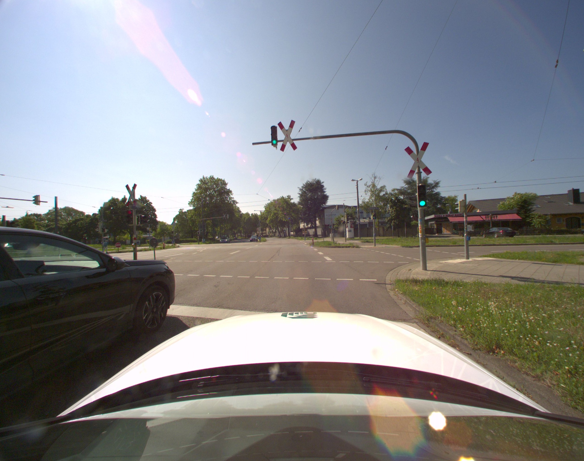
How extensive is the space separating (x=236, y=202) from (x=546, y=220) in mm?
63345

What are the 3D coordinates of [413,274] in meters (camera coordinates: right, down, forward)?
(3.91, 1.51, 7.31)

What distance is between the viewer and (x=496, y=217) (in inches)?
1446

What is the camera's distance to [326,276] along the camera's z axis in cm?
740

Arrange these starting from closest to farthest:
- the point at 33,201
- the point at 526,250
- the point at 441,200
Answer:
the point at 526,250 < the point at 33,201 < the point at 441,200

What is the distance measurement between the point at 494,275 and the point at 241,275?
8.27m

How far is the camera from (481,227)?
39437mm

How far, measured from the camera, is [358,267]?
8984mm

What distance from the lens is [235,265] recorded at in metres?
10.6

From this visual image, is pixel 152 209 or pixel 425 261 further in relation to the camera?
pixel 152 209

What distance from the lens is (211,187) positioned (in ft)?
196

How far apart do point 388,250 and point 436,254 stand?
3.18 m

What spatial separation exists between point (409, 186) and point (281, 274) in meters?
71.4

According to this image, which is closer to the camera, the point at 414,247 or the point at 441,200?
the point at 414,247

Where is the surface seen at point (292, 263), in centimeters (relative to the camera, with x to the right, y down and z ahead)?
(-17, 167, 1073)

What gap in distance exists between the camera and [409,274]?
7.36 m

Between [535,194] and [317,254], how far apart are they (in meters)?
44.7

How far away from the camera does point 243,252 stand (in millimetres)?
18392

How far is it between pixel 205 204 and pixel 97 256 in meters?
60.5

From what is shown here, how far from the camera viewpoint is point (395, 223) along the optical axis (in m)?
41.4

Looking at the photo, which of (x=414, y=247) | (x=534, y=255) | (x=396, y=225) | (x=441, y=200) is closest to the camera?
(x=534, y=255)

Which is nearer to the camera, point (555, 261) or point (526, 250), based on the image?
point (555, 261)

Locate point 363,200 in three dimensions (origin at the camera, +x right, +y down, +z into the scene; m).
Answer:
(14.32, -5.95, 46.58)
